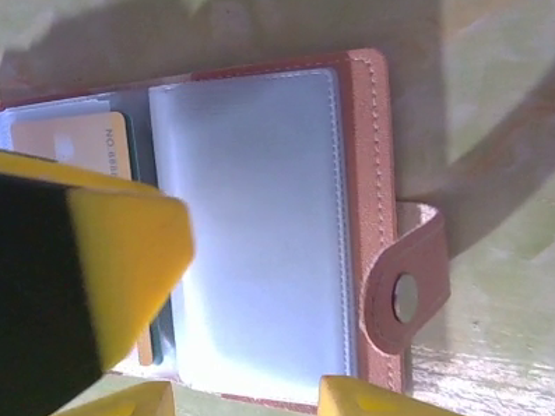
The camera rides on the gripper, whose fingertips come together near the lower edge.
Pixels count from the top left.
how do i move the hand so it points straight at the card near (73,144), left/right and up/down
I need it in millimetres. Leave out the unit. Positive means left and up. [56, 10]
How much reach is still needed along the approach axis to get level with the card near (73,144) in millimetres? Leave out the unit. 102
